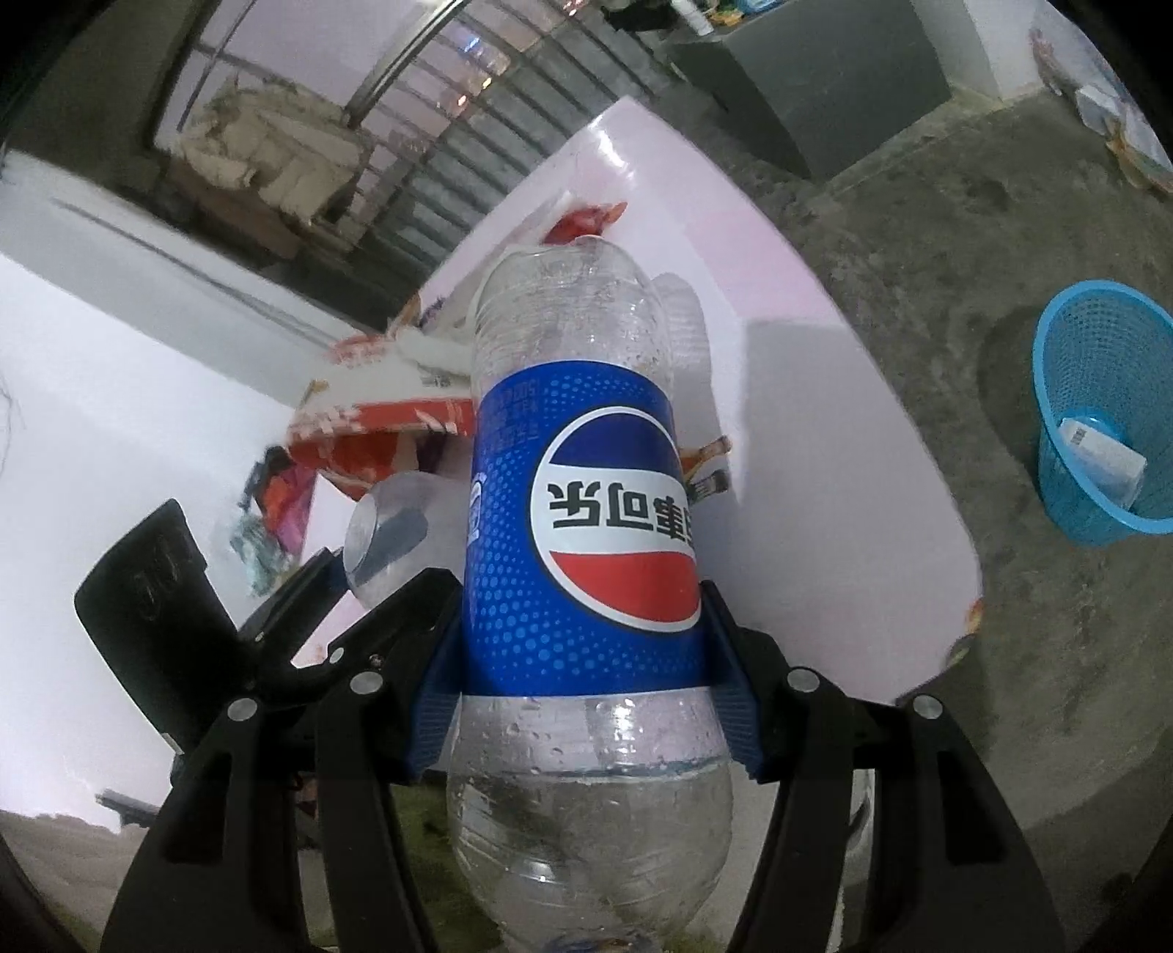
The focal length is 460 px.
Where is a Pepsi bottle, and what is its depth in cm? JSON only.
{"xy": [592, 799], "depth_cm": 7.0}
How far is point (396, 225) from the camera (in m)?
1.904
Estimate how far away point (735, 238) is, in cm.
17.4
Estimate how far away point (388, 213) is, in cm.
182.9
